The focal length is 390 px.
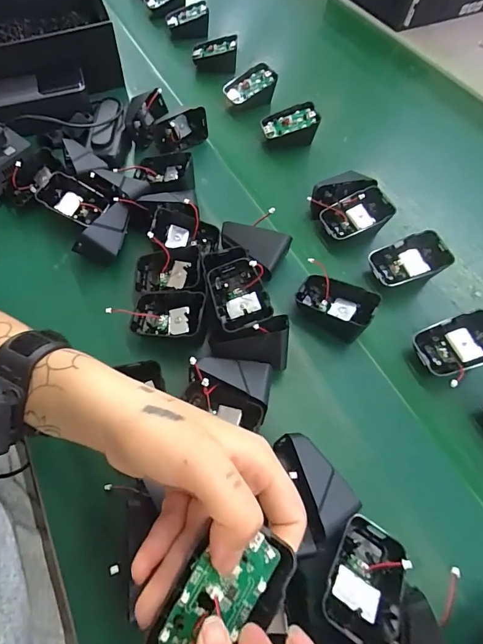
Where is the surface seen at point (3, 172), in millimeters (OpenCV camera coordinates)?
(-264, -165, 394)

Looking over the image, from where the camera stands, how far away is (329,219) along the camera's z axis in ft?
1.410

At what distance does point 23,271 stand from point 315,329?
12.53 inches

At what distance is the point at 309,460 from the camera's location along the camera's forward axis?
0.959ft

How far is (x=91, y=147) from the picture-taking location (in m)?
0.431

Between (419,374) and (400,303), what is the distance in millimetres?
74

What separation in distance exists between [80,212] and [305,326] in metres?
0.266

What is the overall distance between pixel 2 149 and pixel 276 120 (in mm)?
332

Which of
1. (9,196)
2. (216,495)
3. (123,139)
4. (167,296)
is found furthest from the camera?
(123,139)

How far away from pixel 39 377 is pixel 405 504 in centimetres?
28.7

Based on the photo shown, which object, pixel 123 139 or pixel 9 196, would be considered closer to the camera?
pixel 9 196

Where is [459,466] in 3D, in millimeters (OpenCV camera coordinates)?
(177, 116, 351)

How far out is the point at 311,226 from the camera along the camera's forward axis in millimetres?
450

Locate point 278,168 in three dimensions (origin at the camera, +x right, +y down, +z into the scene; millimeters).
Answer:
(44, -199, 488)

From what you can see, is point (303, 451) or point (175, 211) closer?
point (303, 451)

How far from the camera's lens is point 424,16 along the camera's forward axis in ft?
2.211

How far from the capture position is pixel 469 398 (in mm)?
380

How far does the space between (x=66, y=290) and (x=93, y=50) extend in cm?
32.7

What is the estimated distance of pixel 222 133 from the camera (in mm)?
514

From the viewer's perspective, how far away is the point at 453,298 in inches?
16.61

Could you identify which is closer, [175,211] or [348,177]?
[175,211]

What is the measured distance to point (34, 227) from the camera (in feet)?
1.337

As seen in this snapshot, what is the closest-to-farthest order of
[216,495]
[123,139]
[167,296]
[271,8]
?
[216,495] → [167,296] → [123,139] → [271,8]
